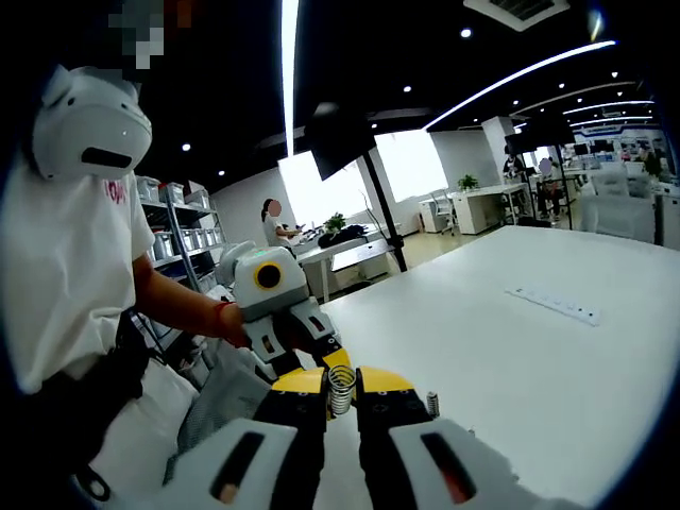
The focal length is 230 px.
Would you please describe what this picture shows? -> A gripper with yellow-tipped fingers holds a small metal coil over a white table in a busy office, while a person in a white T-shirt and white headgear stands to the left with another gripper.
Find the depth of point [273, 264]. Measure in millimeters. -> 206 mm
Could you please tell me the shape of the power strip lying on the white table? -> Long and rectangular
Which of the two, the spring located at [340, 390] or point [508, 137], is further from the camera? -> Point [508, 137]
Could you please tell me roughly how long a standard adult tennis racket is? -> About 69 cm (27 inches)
